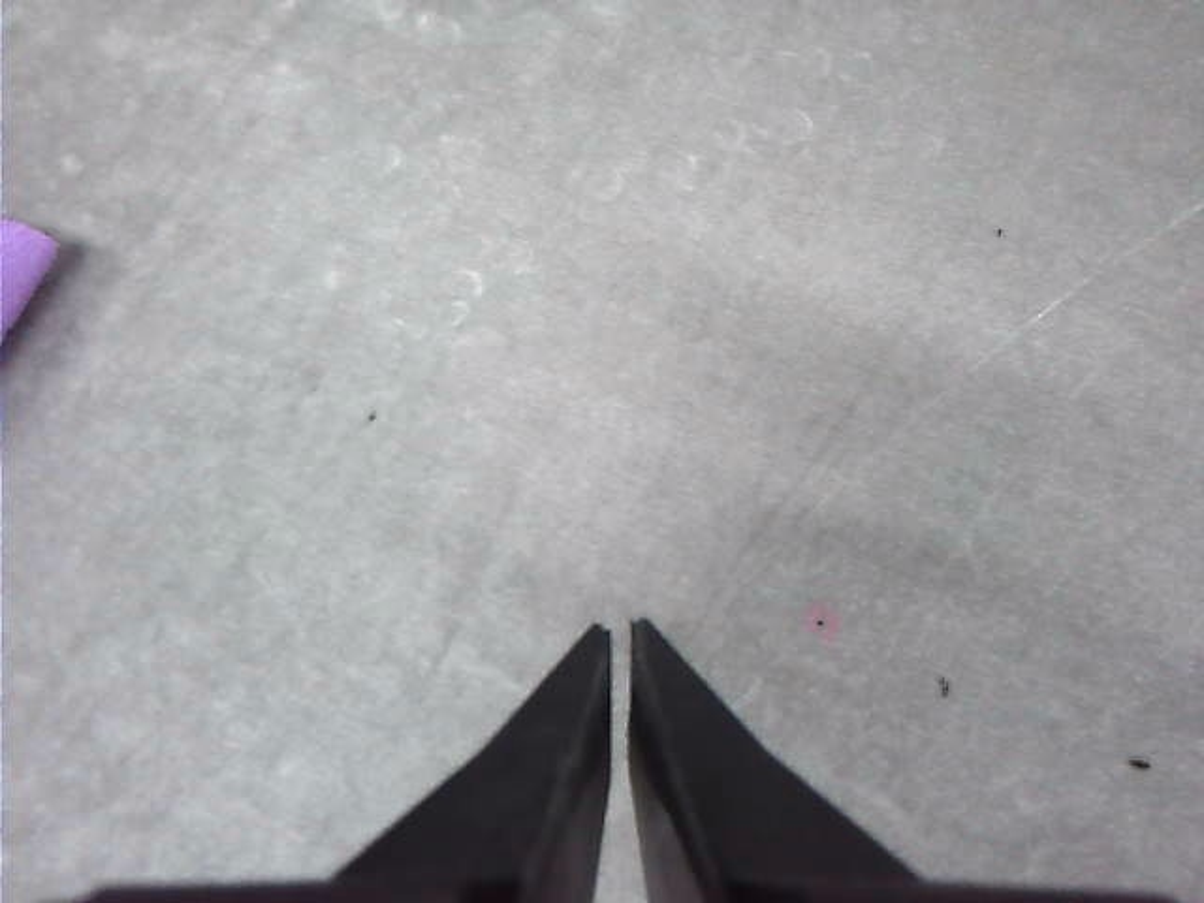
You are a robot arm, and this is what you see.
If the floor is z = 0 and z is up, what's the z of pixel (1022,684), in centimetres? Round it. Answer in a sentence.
Measured up from the floor, pixel (1022,684) is at 0 cm.
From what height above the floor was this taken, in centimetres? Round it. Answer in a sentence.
The lens's height over the floor is 26 cm.
